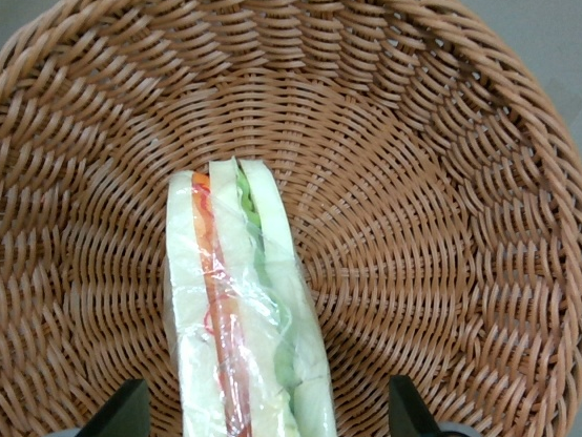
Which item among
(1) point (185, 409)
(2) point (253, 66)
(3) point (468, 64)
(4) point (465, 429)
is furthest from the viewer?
(2) point (253, 66)

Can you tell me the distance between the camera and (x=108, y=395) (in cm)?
21.8

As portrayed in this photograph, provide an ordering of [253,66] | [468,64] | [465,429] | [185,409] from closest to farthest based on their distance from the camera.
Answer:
[185,409] < [465,429] < [468,64] < [253,66]

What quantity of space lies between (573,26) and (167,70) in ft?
0.722

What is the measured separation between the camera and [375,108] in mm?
214

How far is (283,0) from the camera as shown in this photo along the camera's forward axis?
0.179 metres

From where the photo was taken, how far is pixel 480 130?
7.37 inches

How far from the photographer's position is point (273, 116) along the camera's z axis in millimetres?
212

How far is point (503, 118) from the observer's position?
0.175 metres

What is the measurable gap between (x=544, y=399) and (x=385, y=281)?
0.286 ft

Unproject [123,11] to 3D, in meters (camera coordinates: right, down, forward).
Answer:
(-0.071, -0.088, 0.177)

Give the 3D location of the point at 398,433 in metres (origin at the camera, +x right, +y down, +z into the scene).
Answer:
(0.035, 0.069, 0.128)

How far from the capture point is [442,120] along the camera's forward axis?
19.9 cm

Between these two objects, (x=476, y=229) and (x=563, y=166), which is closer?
(x=563, y=166)

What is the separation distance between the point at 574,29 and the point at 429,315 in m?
0.177

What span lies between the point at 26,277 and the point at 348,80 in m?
0.191

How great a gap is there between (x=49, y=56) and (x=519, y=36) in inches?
9.30

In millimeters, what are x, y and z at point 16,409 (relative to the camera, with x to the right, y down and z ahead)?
(-129, 90, 189)

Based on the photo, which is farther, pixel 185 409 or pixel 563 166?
pixel 563 166

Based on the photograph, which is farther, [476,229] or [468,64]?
[476,229]

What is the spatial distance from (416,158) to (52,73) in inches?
6.91

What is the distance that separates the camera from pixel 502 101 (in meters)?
0.174

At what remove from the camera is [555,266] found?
175mm
